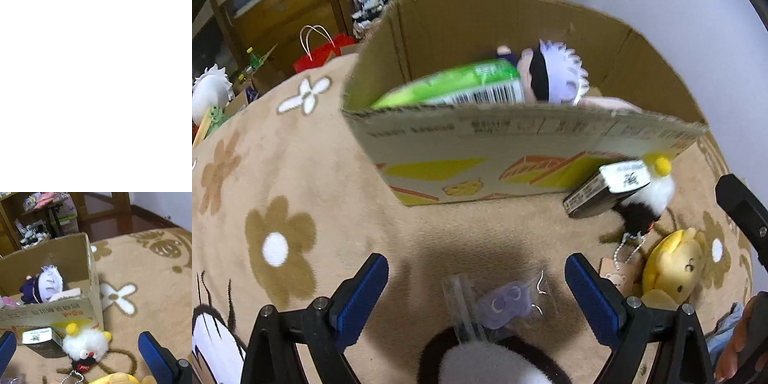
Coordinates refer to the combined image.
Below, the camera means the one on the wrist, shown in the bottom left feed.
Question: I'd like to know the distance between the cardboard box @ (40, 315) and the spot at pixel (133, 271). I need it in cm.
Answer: about 21.2 centimetres

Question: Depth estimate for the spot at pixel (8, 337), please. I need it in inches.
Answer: about 3.3 inches

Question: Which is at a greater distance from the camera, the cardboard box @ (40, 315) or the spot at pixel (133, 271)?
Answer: the spot at pixel (133, 271)

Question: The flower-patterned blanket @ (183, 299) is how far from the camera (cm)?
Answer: about 22.4 centimetres

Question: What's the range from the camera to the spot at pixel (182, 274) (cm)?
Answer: about 26.3 centimetres

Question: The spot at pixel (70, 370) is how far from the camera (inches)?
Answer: about 7.3 inches

